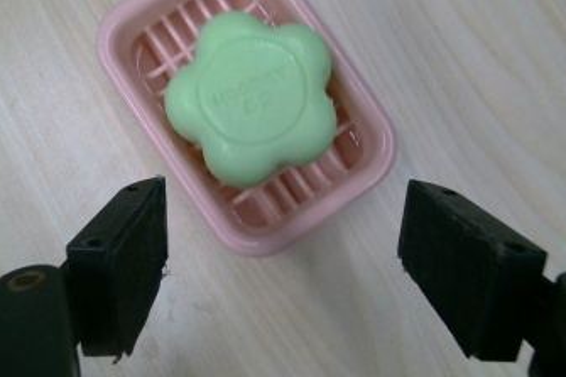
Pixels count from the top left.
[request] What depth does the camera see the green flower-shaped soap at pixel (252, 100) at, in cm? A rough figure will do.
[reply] 13 cm
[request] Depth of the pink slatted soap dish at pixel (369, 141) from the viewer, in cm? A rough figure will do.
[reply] 15 cm
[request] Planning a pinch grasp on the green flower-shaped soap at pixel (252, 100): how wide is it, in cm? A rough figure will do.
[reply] 6 cm
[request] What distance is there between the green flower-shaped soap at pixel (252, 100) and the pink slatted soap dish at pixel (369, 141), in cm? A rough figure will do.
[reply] 6 cm
